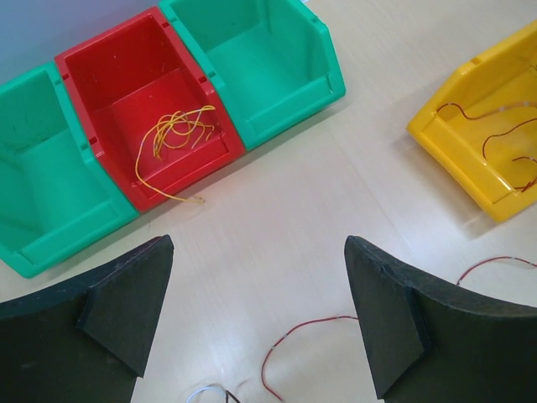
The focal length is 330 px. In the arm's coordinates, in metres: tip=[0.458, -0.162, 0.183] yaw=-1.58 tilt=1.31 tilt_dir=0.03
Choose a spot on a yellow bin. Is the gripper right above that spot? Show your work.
Yellow bin: at (476, 126)
Spot straight below the gripper: (288, 297)
Error right in the picture ≈ 0.198 m
Error up in the picture ≈ 0.163 m
Picture right, in the arm's axes = (cos(yaw), sin(yaw)) = (cos(-1.58), sin(-1.58)) = (-0.009, -1.000)
Picture up, in the arm's axes = (-sin(yaw), cos(yaw)) = (1.000, -0.009)
Move = error right · picture right + error up · picture up = 0.198 · (-0.009, -1.000) + 0.163 · (1.000, -0.009) = (0.161, -0.199) m
New position = tip + move = (0.458, -0.162) + (0.161, -0.199) = (0.619, -0.361) m
Distance to move = √(0.161² + (-0.199)²) = 0.256 m
Lined up (within 0.02 m)? 0.256 ≥ 0.02, so no
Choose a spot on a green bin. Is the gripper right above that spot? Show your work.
Green bin: at (60, 203)
Spot straight below the gripper: (288, 297)
Error right in the picture ≈ -0.248 m
Error up in the picture ≈ 0.104 m
Picture right, in the arm's axes = (cos(yaw), sin(yaw)) = (cos(-1.58), sin(-1.58)) = (-0.009, -1.000)
Picture up, in the arm's axes = (-sin(yaw), cos(yaw)) = (1.000, -0.009)
Move = error right · picture right + error up · picture up = -0.248 · (-0.009, -1.000) + 0.104 · (1.000, -0.009) = (0.106, 0.247) m
New position = tip + move = (0.458, -0.162) + (0.106, 0.247) = (0.564, 0.085) m
Distance to move = √(0.106² + 0.247²) = 0.269 m
Lined up (within 0.02 m)? 0.269 ≥ 0.02, so no
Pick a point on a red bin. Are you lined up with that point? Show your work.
Red bin: at (135, 75)
Spot straight below the gripper: (288, 297)
Error right in the picture ≈ -0.170 m
Error up in the picture ≈ 0.251 m
Picture right, in the arm's axes = (cos(yaw), sin(yaw)) = (cos(-1.58), sin(-1.58)) = (-0.009, -1.000)
Picture up, in the arm's axes = (-sin(yaw), cos(yaw)) = (1.000, -0.009)
Move = error right · picture right + error up · picture up = -0.170 · (-0.009, -1.000) + 0.251 · (1.000, -0.009) = (0.253, 0.168) m
New position = tip + move = (0.458, -0.162) + (0.253, 0.168) = (0.711, 0.006) m
Distance to move = √(0.253² + 0.168²) = 0.304 m
Lined up (within 0.02 m)? 0.304 ≥ 0.02, so no
